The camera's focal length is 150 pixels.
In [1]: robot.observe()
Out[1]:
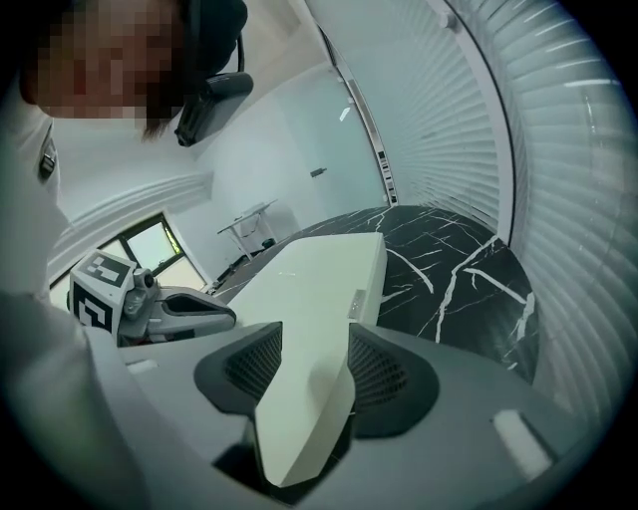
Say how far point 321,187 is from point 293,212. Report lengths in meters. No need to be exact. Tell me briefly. Straight-line distance, point 321,187 to point 293,212: 0.7 m.
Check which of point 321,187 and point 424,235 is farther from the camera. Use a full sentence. Of point 321,187 and point 424,235, the more distant from the viewpoint is point 321,187.
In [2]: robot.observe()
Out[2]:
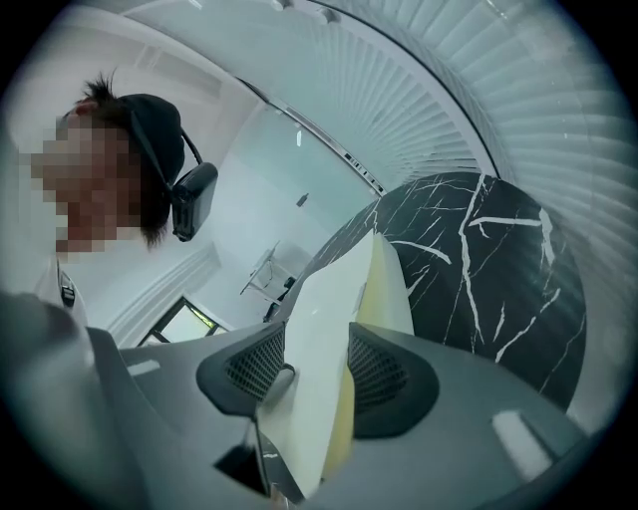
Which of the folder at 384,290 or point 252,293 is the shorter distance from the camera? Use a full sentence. Of the folder at 384,290 and point 252,293, the shallower in depth is the folder at 384,290.
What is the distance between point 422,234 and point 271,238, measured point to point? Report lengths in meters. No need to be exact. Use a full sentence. Between point 422,234 and point 271,238, the distance is 2.6 m.
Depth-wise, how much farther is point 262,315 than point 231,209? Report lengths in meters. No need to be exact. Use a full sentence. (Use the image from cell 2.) Along the viewing axis, point 262,315 lies beyond point 231,209 by 0.8 m.
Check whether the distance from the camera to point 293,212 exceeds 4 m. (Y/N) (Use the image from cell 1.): N
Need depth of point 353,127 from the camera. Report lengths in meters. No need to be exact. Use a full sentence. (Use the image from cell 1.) From the lens, point 353,127 is about 1.6 m away.
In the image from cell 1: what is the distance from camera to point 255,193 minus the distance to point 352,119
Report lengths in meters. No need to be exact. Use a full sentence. The distance from the camera to point 255,193 exceeds that to point 352,119 by 1.0 m.
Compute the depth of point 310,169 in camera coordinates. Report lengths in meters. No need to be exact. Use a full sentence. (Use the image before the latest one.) In camera coordinates, point 310,169 has a depth of 1.9 m.
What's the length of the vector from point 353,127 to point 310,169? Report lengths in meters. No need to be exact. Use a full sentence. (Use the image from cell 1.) A string stretched from point 353,127 to point 310,169 would measure 0.8 m.
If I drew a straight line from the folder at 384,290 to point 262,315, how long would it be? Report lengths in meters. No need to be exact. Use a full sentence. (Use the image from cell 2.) The actual distance between the folder at 384,290 and point 262,315 is close to 3.6 m.
